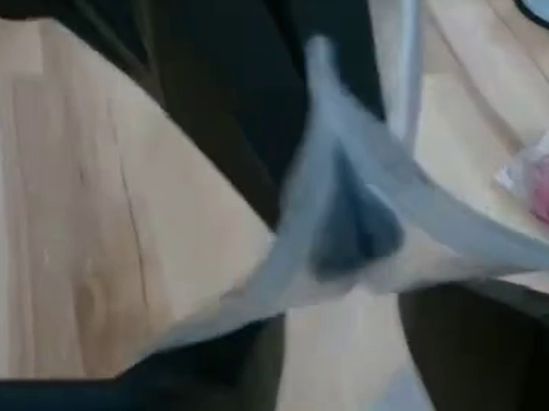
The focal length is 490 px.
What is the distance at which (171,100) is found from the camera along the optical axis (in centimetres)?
6.9

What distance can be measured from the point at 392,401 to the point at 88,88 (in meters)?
0.250

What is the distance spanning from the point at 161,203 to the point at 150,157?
1.23 inches

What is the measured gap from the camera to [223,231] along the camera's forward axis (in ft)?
0.895

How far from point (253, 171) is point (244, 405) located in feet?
0.096

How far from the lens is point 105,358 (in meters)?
0.227

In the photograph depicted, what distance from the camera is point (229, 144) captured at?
62 millimetres

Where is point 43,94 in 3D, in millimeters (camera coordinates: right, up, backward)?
(-138, 66, -295)

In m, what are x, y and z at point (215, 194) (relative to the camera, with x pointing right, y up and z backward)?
(-0.034, 0.007, -0.284)

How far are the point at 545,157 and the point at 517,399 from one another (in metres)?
0.347

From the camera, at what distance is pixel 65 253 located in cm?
24.9

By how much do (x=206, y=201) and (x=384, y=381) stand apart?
0.444ft

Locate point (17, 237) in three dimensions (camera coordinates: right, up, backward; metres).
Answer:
(-0.127, -0.016, -0.248)

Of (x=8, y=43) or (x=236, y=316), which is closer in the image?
(x=236, y=316)

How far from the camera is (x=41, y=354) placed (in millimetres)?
223

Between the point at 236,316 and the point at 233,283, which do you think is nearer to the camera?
the point at 236,316

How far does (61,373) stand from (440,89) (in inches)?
12.51

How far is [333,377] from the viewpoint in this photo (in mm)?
244

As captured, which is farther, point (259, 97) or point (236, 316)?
point (236, 316)

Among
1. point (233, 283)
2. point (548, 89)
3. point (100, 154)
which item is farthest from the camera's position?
point (548, 89)

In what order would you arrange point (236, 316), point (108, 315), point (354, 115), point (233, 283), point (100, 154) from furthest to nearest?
point (100, 154)
point (233, 283)
point (108, 315)
point (236, 316)
point (354, 115)

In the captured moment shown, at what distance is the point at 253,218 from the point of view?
281mm

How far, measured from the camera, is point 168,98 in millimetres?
69
